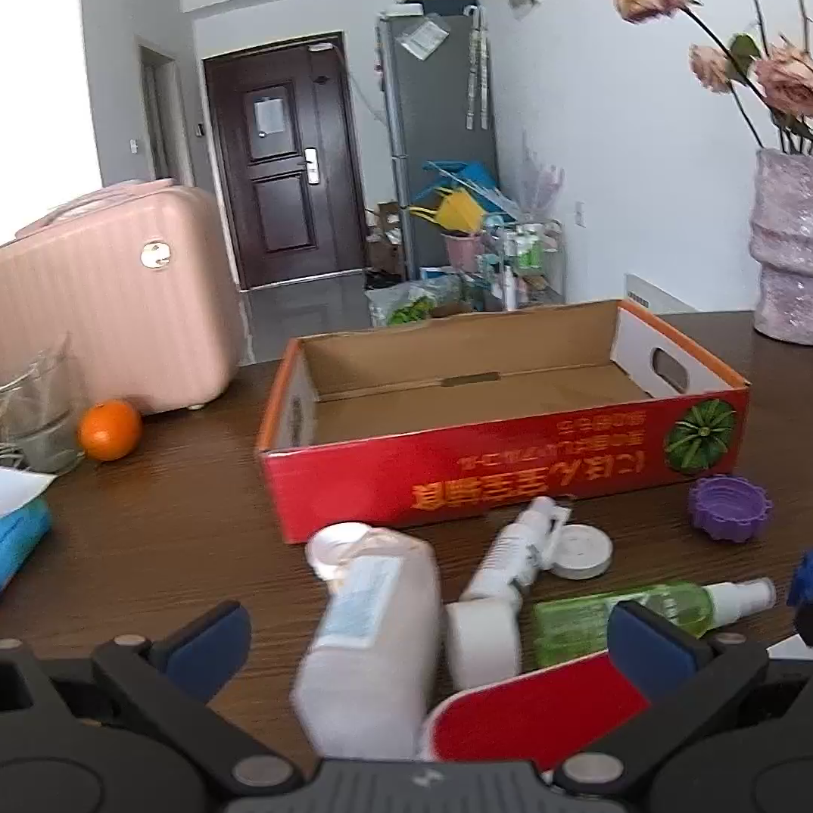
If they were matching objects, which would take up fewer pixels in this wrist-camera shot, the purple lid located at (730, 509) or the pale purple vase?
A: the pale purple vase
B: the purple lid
A
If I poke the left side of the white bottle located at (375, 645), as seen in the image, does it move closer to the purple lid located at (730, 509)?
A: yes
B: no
A
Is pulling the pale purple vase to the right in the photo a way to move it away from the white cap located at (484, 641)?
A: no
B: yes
B
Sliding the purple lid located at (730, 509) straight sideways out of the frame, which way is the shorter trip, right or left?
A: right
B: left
A
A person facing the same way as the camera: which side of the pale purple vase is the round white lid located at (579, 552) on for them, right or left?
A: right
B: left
B
